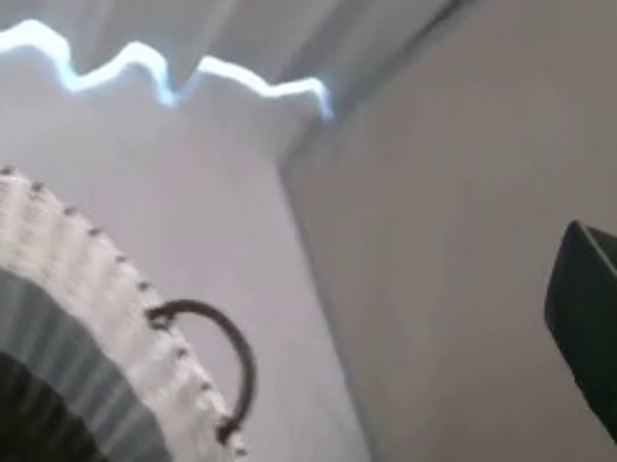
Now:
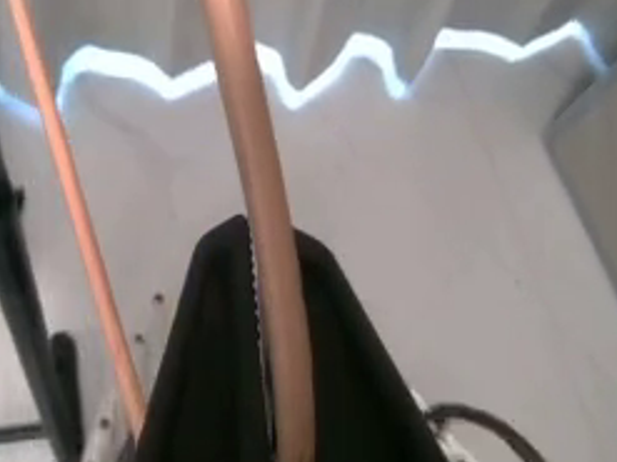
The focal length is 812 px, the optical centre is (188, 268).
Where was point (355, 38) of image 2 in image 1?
[134, 46]
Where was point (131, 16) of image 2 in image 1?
out of view
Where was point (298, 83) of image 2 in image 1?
[79, 70]
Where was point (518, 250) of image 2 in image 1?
[245, 251]
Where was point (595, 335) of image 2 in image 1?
[297, 330]
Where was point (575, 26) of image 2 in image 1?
[315, 81]
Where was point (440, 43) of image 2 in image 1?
[204, 67]
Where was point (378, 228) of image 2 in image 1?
[130, 210]
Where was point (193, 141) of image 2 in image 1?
out of view
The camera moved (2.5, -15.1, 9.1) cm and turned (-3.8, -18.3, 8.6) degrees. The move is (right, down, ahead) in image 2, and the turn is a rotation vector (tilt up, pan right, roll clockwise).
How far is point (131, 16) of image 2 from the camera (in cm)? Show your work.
Same point in image 1: out of view, so can't triangulate
Depth: about 123.0 cm
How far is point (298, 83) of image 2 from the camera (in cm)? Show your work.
Same point in image 1: (79, 70)
Lens distortion: small
Corrected for the turn = (79, 70) rotated by (3.8, 18.3, -8.6) degrees = (307, 10)
Shift in y = 10 - 83 = -73 px
Pixels from centre = 10 - 268 = -258 px
Depth = (focal length * move down - pixels from centre * move ahead) / shift = (812 * (-15.1) - (-258) * 9.1) / (-73) = (-12261.2 - (-2347.8)) / (-73) = -9913.4 / (-73) = 135.8 cm
